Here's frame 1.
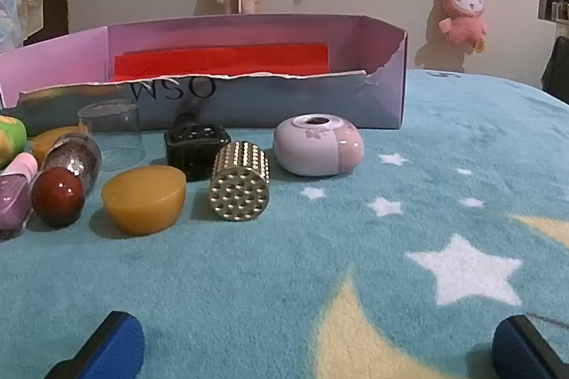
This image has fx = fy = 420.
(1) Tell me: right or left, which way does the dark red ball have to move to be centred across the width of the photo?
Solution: right
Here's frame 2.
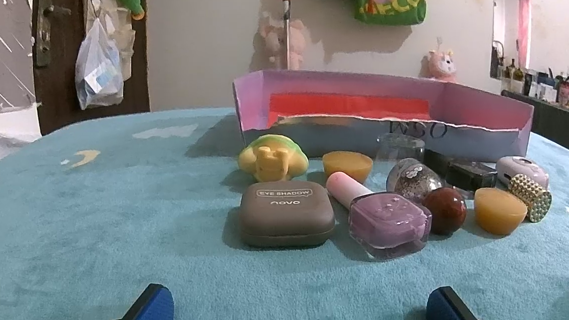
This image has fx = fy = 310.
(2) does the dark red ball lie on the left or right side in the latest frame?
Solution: right
